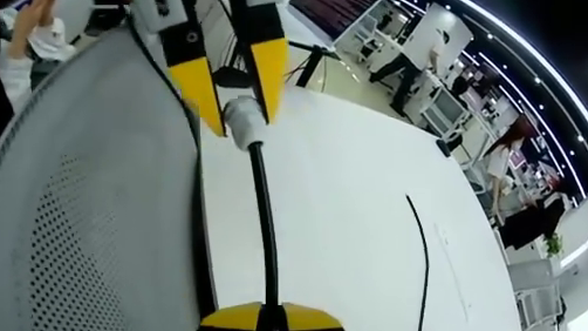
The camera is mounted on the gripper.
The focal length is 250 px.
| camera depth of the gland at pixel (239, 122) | 12.2 centimetres |
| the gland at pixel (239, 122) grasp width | 1.8 centimetres |
